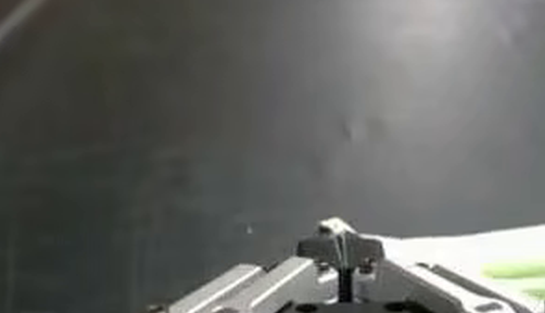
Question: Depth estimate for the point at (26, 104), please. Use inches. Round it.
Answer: 13 inches

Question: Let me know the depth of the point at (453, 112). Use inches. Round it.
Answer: 13 inches

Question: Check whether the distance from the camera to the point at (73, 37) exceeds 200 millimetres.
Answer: yes

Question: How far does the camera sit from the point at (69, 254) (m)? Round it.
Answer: 0.25 metres

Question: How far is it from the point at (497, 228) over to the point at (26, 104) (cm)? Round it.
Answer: 25 centimetres

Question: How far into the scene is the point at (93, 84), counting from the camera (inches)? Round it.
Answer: 14 inches

